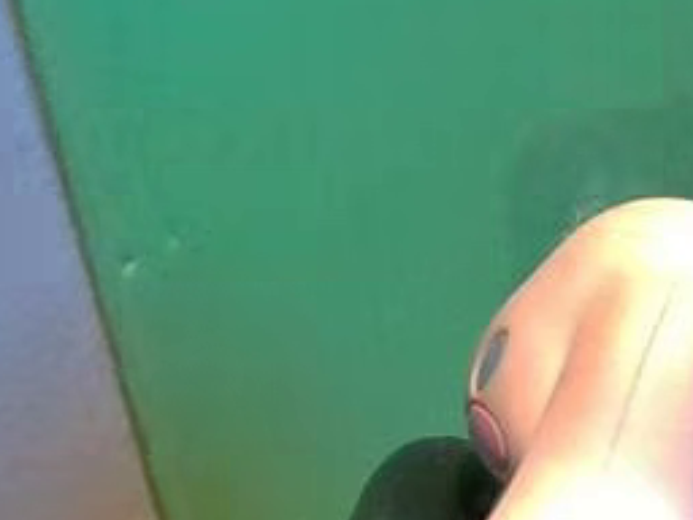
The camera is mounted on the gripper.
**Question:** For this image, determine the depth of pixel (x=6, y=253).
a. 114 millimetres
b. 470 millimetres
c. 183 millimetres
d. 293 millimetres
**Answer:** c. 183 millimetres

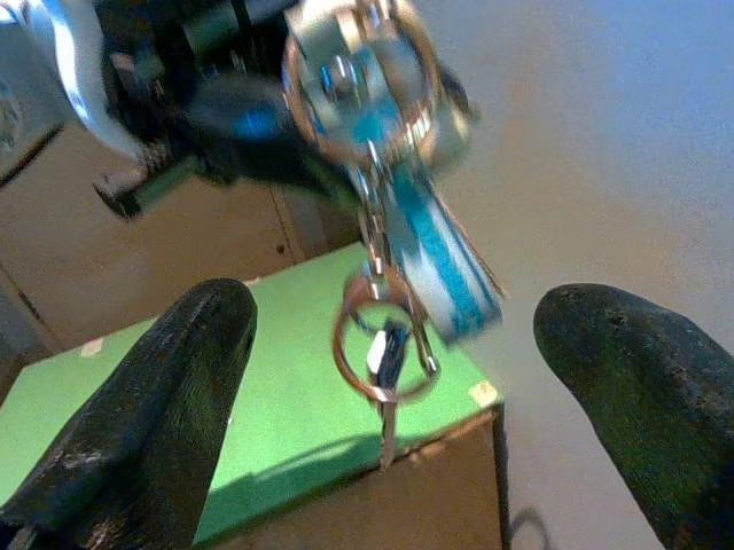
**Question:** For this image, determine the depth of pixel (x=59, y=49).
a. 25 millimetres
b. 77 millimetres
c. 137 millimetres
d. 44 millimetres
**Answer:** c. 137 millimetres

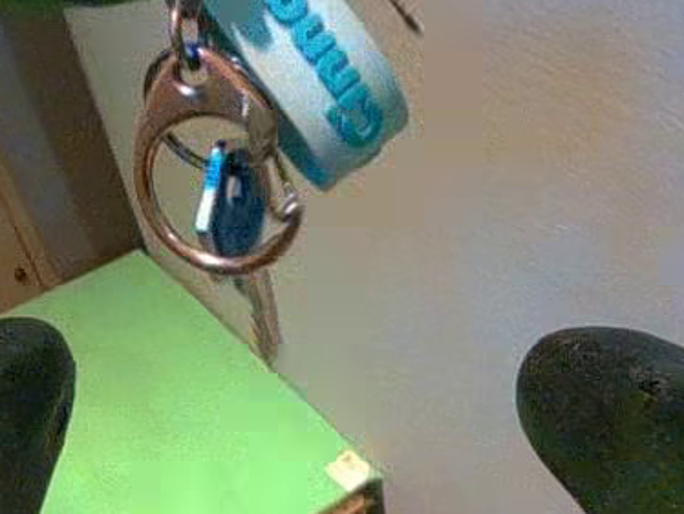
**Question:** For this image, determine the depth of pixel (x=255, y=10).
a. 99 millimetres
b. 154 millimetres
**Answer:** a. 99 millimetres

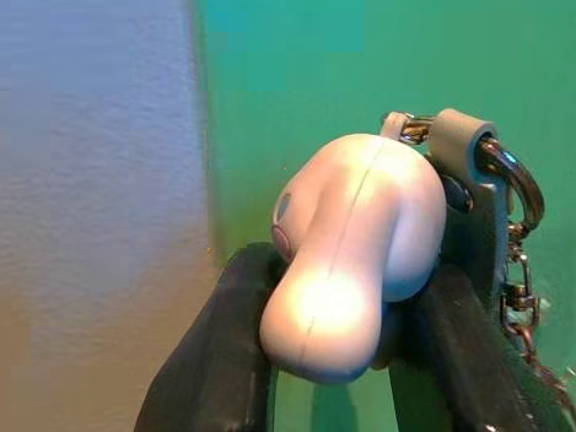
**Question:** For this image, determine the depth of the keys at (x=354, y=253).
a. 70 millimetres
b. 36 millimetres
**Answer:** a. 70 millimetres

